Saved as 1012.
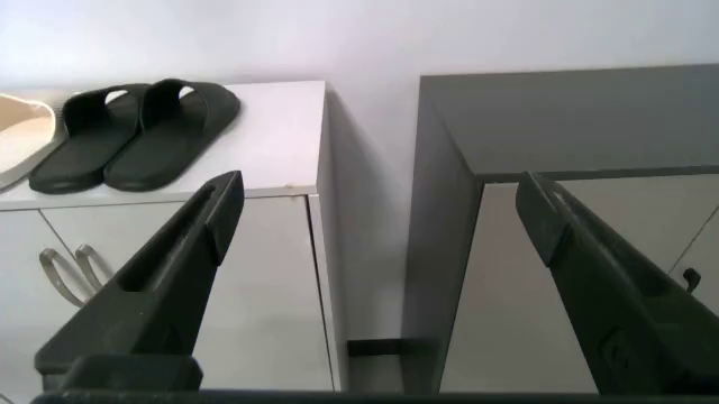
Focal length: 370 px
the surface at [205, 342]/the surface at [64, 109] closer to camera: the surface at [64, 109]
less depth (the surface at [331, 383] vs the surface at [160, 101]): the surface at [160, 101]
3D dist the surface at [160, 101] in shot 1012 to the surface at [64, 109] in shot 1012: 97 mm
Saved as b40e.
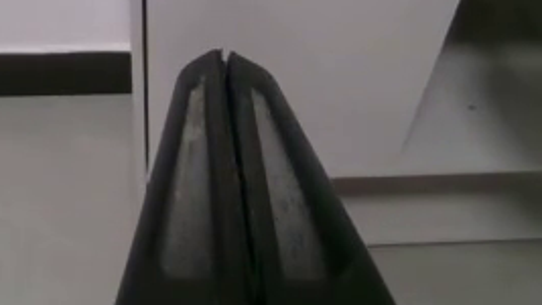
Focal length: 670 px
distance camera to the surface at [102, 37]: 749 mm
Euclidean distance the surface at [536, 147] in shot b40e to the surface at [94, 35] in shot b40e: 487 mm
